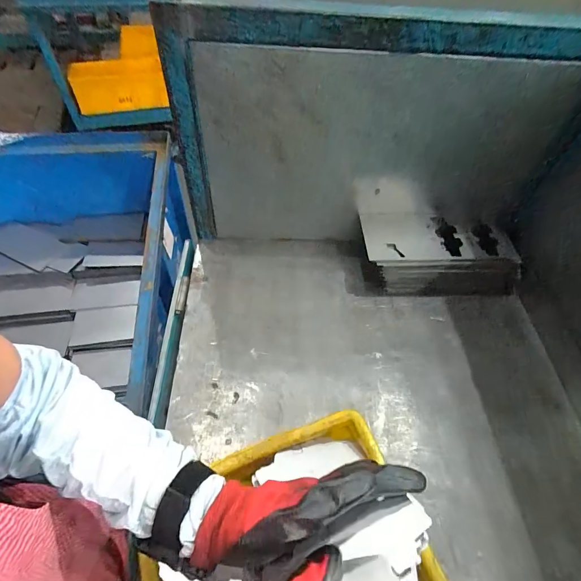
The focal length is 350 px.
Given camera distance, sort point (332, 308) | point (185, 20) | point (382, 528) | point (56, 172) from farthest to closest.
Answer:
point (56, 172), point (332, 308), point (185, 20), point (382, 528)

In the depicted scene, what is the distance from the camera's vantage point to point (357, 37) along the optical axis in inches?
18.49

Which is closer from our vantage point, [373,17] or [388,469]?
[388,469]

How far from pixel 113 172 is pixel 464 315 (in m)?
1.161

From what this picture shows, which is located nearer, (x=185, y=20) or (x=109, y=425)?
(x=109, y=425)

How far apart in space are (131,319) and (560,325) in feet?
3.438

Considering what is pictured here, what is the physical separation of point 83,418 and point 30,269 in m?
1.081

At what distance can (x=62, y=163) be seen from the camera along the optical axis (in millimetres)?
1194

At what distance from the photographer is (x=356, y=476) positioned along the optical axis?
26.0cm

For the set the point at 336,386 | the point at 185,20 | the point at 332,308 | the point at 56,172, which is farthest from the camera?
the point at 56,172

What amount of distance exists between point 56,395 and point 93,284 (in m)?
0.971

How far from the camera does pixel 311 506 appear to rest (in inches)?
9.84

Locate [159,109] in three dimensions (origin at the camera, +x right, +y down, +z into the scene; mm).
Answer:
(-747, -1034, 2024)

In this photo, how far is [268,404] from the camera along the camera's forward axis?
0.556 metres

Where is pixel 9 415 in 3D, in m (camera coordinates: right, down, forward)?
(-0.212, 0.094, 0.267)

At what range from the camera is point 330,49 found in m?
0.466

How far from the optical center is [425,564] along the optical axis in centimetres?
33.8

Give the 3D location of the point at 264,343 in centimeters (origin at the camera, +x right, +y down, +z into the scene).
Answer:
(-4.6, 9.2, 61.9)

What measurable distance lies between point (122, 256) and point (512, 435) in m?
1.148

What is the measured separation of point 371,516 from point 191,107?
1.814 ft

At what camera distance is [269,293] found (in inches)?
26.77

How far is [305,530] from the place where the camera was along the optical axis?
0.803 feet

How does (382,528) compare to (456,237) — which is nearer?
(382,528)
